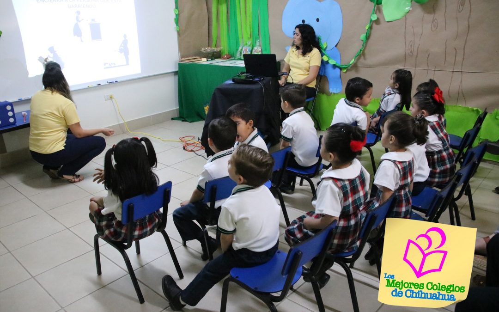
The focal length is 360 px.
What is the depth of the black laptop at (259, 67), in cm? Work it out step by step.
Edge pixels: (244, 65), (277, 65)
True span ≈ 34.9 cm
Span in pixels = 277 − 244 = 33 px
Distance = focal length × true span ÷ span in pixels = 360 × 34.9 ÷ 33 = 380.7 cm
